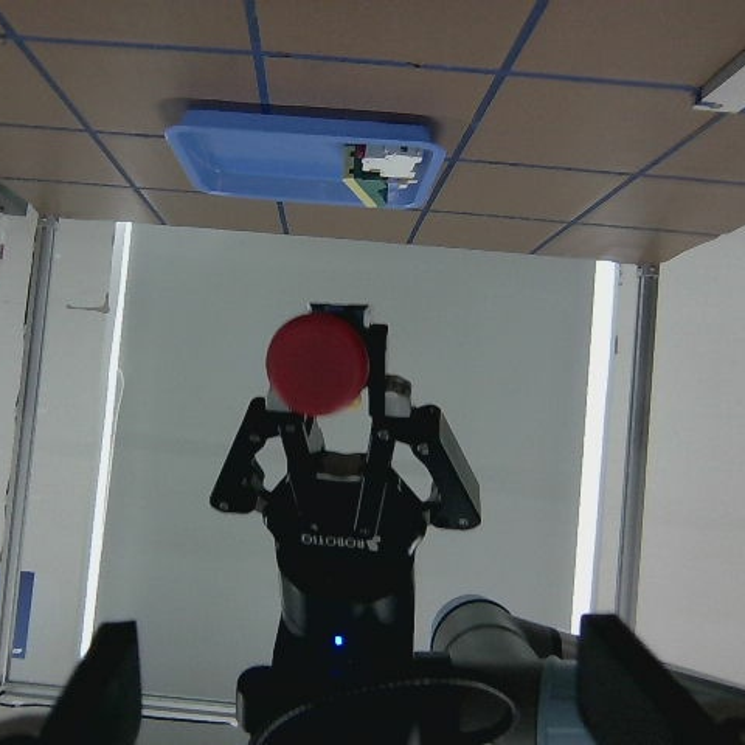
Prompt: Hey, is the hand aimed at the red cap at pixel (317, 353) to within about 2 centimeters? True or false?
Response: False

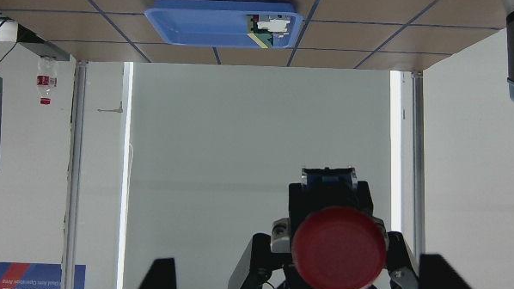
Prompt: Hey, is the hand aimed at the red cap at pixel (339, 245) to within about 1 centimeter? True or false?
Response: False

